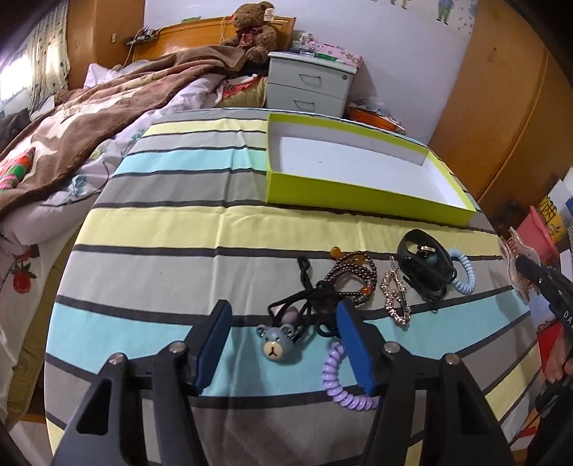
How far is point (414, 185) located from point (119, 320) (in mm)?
363

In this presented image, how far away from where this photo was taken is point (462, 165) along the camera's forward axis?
2.287ft

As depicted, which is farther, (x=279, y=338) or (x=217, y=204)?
(x=217, y=204)

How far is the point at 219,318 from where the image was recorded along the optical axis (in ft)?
0.315

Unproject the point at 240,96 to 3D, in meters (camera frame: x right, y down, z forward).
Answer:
(-0.184, -0.641, 0.774)

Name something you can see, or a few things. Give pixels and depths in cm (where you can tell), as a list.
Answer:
- bear hair tie (275, 346)
- purple coil (340, 380): 11.6 cm
- striped bench (178, 229): 16.5 cm

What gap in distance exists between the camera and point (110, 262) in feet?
0.447

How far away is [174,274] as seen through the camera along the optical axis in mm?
142

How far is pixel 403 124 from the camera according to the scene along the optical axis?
1147 mm

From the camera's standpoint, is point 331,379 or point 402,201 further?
point 402,201

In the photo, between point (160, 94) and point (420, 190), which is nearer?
point (420, 190)

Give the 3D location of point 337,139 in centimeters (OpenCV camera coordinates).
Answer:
(7.8, -15.5, 28.7)

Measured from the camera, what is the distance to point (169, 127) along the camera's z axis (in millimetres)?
277

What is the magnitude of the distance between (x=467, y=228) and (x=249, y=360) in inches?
12.72

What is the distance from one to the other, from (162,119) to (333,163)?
0.303 m

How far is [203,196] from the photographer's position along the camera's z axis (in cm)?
19.0

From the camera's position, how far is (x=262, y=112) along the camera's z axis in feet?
1.108

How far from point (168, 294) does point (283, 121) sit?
0.253m
